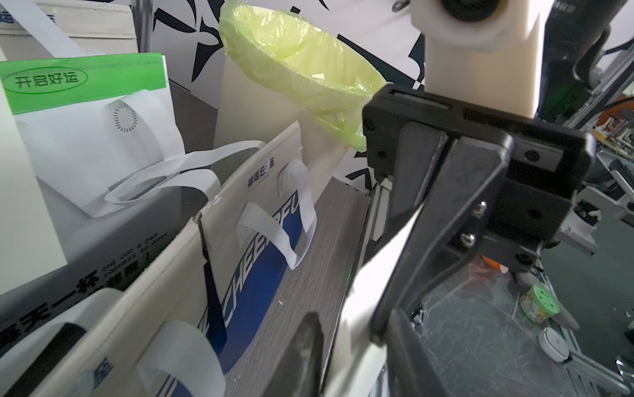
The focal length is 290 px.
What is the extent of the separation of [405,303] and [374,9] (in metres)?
0.64

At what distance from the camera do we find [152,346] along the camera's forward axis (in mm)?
183

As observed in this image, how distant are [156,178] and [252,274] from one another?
14.3 cm

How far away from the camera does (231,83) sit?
0.42 meters

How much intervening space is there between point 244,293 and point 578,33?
0.33 meters

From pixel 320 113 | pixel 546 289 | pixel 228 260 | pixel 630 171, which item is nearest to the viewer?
pixel 228 260

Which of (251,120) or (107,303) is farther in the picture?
(251,120)

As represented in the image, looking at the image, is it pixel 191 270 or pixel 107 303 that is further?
pixel 191 270

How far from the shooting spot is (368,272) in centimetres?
9.8

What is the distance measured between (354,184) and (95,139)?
24.94 inches

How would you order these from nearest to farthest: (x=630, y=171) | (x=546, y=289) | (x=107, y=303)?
(x=107, y=303)
(x=630, y=171)
(x=546, y=289)

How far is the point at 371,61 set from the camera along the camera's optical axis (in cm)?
63.5

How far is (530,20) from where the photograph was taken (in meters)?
0.07

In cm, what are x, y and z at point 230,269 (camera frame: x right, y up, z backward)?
(-7.4, -5.7, -27.1)

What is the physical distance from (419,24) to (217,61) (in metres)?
0.79

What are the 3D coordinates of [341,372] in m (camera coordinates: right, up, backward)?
(0.008, -0.050, -0.094)

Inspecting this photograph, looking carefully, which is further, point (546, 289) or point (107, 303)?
point (546, 289)

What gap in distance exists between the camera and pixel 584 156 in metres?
0.10

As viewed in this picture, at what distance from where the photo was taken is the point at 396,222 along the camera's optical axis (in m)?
0.10

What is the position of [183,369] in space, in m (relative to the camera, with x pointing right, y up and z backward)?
(-0.076, -0.091, -0.187)

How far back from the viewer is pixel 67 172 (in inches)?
10.07

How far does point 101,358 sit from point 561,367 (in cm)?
79.7

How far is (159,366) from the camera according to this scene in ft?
0.58
